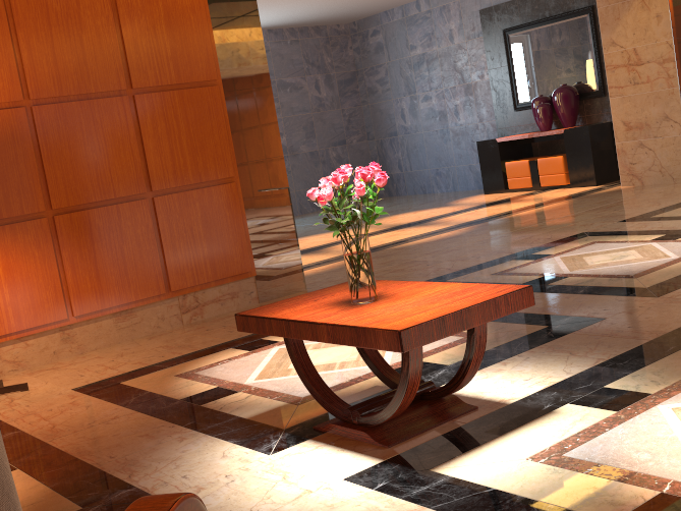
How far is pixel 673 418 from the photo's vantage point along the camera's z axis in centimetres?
341

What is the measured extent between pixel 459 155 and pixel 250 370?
11.2 m

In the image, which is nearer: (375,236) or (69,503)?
(69,503)

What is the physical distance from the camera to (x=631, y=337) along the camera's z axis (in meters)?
4.63

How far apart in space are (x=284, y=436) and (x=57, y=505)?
98 centimetres

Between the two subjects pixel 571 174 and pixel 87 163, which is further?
pixel 571 174

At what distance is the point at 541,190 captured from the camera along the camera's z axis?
44.5 feet

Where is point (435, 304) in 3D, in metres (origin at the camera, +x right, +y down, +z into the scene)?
(0.37, 0.20, 3.58)

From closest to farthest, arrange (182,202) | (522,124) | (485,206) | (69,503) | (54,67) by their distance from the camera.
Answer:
(69,503), (54,67), (182,202), (485,206), (522,124)

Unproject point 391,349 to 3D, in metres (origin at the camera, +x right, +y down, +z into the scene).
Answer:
(0.18, 0.34, 3.28)

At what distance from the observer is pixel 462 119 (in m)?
15.7

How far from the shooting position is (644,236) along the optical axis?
7720mm

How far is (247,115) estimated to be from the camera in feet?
24.8

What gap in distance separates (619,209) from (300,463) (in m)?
7.14

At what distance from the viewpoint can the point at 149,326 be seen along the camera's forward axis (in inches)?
277

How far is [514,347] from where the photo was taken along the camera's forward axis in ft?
15.8

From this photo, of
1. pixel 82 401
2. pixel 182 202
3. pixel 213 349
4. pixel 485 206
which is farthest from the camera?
pixel 485 206

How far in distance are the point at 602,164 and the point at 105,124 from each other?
27.0ft

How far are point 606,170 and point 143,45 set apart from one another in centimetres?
803

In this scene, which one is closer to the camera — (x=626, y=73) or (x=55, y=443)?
(x=55, y=443)

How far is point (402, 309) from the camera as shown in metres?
3.59

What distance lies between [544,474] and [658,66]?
9432 mm

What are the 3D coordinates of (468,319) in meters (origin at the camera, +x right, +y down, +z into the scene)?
(0.49, 0.24, 3.43)
